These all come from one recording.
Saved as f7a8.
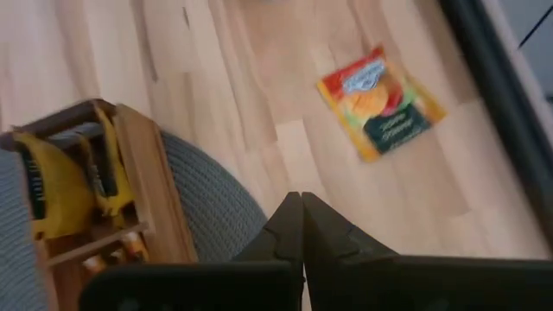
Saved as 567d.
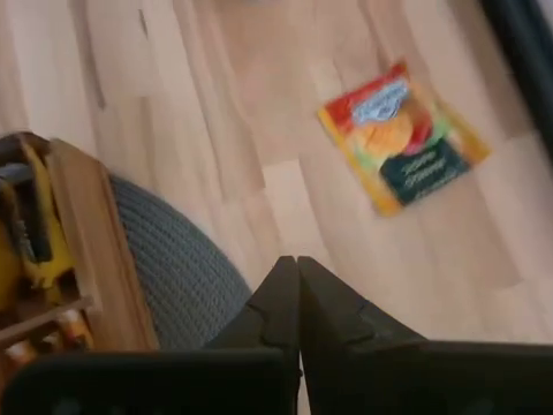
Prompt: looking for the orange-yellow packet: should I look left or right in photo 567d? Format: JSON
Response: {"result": "right"}

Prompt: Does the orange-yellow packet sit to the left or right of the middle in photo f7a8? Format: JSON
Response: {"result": "right"}

